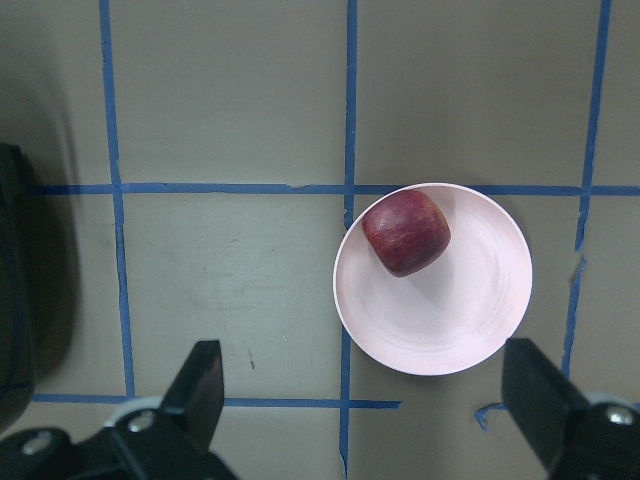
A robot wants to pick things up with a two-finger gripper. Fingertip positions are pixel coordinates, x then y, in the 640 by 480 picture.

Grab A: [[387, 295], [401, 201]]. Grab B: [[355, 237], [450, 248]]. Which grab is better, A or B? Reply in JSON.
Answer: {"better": "B", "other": "slips"}

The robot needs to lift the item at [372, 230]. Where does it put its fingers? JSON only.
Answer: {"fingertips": [[364, 254], [449, 205]]}

